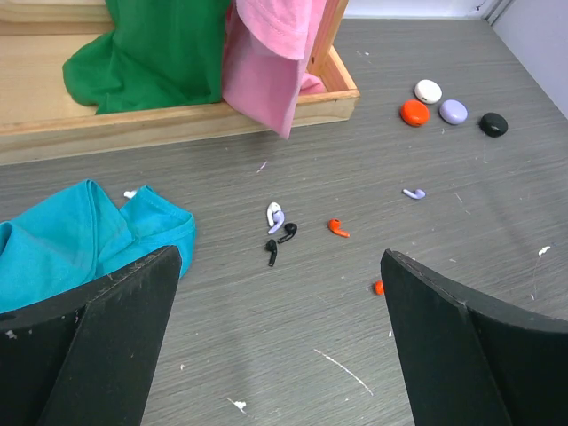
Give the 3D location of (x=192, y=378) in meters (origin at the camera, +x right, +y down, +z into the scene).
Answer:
(-0.092, 0.164, 0.345)

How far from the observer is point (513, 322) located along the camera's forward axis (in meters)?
0.070

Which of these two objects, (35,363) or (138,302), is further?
(138,302)

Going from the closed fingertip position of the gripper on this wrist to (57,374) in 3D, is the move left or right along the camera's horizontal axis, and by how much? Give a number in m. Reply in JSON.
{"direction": "left", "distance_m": 0.043}

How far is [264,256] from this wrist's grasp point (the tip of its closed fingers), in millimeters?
277

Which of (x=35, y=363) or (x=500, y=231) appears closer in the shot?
(x=35, y=363)

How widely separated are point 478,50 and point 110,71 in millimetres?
749

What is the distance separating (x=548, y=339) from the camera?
5.6 centimetres

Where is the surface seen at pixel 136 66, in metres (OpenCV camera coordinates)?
(-0.206, -0.207, 0.481)

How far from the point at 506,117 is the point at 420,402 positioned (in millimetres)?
726

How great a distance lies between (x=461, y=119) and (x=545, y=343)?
0.642 metres

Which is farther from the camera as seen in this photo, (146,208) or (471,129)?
(471,129)

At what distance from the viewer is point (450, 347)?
88mm

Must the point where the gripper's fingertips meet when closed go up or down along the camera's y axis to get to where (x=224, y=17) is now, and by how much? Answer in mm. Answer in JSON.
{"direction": "up", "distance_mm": 210}

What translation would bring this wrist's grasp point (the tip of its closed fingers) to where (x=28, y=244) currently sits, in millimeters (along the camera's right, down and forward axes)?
(-213, 8, 141)

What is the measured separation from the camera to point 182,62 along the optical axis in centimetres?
39.9

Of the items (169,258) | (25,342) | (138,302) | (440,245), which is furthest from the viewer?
(440,245)

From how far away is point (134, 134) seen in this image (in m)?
0.431

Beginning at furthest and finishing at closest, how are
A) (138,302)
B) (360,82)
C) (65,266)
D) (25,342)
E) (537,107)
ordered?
(537,107) → (360,82) → (65,266) → (138,302) → (25,342)

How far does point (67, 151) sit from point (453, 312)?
0.460 m

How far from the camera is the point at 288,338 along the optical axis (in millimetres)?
385

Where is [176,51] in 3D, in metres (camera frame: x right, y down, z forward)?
(-0.121, -0.181, 0.386)

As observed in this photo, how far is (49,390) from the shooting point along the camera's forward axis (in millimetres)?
68

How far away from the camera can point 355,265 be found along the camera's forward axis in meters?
0.445

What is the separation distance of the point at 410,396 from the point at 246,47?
1.217ft

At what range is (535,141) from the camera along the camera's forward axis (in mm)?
654
